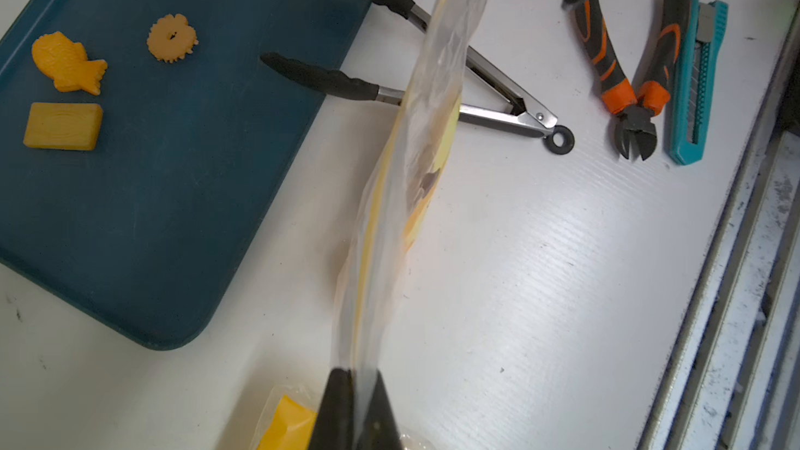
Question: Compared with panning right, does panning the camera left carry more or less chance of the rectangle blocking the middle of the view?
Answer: More.

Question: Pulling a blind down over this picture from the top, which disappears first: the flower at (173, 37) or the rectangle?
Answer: The flower.

